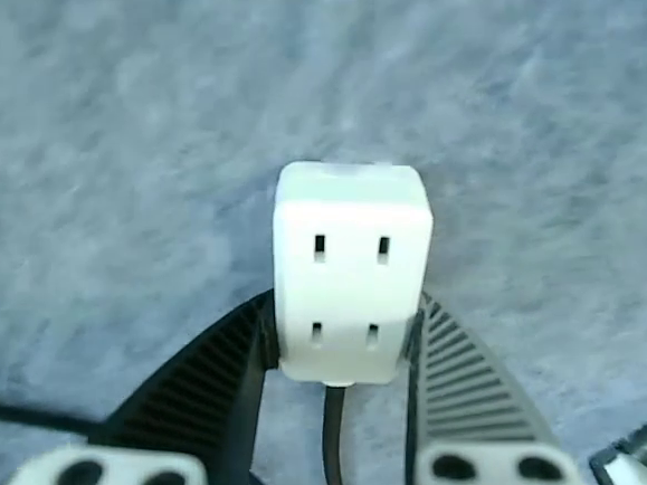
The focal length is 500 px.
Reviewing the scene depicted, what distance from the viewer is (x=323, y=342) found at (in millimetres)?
120

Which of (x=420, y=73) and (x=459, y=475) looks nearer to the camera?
(x=459, y=475)

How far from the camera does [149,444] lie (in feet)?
0.272

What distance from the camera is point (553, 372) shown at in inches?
6.51

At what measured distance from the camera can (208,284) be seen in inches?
5.03

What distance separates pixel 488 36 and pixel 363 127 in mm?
32

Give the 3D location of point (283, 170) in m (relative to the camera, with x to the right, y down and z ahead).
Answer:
(-0.009, -0.016, 0.114)

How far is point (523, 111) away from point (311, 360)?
0.077 metres

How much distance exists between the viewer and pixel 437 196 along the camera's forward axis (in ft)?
0.409

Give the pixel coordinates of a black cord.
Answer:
(332, 445)

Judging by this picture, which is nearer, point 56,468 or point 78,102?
point 56,468

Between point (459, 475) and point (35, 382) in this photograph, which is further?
point (35, 382)

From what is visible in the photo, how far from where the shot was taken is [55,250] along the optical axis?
11.7 centimetres

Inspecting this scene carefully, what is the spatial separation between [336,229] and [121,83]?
52mm

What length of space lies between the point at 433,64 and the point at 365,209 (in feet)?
0.114

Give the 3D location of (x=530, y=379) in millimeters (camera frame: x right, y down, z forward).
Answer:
(67, 44, 165)

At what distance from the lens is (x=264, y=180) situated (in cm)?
11.6

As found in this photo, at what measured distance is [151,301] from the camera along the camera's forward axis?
0.128 m
